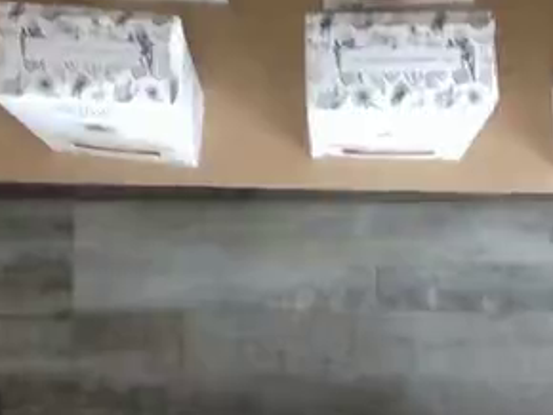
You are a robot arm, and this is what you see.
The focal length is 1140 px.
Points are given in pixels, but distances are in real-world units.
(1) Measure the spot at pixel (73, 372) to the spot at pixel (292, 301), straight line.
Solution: Roughly 20.1 cm in a straight line.
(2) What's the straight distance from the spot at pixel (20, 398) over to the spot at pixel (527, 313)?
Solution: I'd say 44.4 cm.
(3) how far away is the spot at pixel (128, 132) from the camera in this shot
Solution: Around 84.8 cm.
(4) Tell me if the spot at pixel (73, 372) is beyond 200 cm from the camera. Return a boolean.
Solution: false
